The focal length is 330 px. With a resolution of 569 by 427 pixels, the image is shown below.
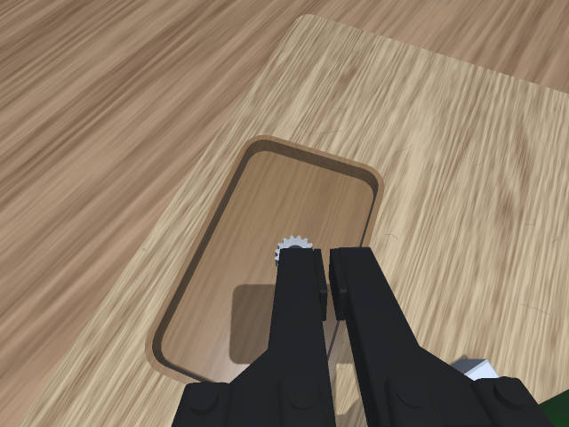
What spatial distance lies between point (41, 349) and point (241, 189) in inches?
6.71

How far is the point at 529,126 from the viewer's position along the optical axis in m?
0.283

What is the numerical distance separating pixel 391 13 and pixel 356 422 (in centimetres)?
36.9

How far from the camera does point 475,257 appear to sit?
9.35 inches

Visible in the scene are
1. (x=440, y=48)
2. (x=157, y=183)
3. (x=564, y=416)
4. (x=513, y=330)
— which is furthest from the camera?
(x=440, y=48)

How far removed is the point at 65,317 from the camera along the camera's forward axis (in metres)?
0.224

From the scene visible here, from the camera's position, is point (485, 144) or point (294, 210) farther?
point (485, 144)

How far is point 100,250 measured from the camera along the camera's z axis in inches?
9.55

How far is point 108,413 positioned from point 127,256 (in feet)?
0.323

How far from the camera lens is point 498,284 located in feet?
0.753

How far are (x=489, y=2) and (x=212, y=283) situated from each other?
39.9 centimetres

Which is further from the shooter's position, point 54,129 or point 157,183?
point 54,129

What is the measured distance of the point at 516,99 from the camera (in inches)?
11.64

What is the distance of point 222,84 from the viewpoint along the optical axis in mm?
306

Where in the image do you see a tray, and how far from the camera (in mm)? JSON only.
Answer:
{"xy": [240, 256], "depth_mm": 236}

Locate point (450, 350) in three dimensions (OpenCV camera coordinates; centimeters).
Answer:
(10.7, 8.8, 21.3)

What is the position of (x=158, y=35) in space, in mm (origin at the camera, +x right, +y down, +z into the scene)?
(-127, -180, 334)

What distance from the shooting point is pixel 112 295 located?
22.9cm
